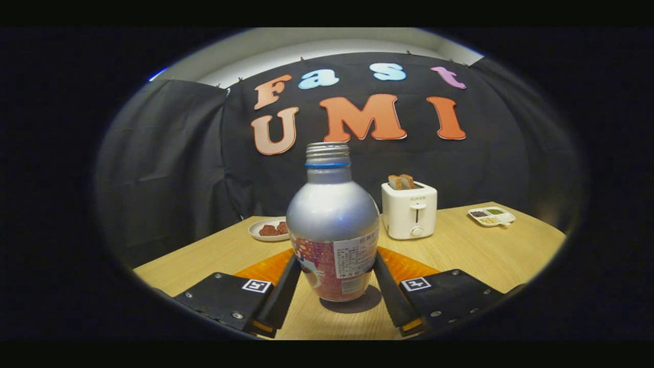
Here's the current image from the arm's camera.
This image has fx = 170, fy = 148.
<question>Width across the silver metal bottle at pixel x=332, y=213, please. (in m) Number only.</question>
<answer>0.062</answer>
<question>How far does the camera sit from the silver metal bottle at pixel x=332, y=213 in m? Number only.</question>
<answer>0.097</answer>
